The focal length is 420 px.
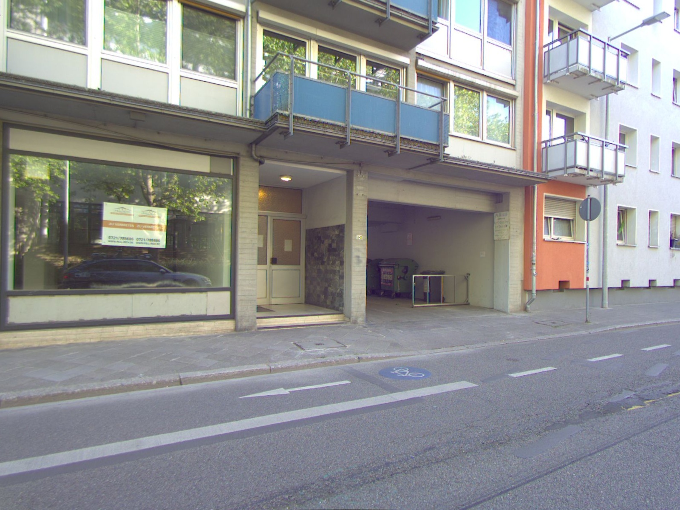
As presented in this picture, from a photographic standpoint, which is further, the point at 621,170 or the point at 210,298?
the point at 621,170

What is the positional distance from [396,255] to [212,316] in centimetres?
865

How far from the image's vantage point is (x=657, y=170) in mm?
15871

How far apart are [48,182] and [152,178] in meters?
4.49

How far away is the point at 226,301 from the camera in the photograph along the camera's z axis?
8.22m

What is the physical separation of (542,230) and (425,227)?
3.98 metres

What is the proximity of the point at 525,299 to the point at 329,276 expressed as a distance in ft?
20.0

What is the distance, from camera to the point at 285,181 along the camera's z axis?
11.1m

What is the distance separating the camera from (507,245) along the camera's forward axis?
1200cm

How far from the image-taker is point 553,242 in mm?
12787

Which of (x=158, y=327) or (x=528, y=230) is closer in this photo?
(x=158, y=327)

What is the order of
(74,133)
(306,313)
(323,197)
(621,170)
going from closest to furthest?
(74,133) → (306,313) → (323,197) → (621,170)

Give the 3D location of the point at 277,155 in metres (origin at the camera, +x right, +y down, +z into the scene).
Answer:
(-1.28, -1.94, 8.58)

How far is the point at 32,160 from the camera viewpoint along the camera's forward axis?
7007 mm

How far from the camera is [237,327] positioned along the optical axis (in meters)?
8.15

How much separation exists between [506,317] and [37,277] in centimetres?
1209

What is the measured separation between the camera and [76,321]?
701 cm

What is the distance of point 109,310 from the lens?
727 cm

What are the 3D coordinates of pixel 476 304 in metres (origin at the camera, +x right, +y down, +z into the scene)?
(4.12, 1.44, 12.51)

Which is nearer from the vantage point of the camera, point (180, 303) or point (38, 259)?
point (180, 303)

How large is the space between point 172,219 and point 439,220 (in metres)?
10.1

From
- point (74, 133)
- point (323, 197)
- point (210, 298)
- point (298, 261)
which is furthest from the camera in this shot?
point (298, 261)

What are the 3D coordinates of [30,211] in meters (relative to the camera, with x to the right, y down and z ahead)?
(-7.91, -1.07, 10.92)
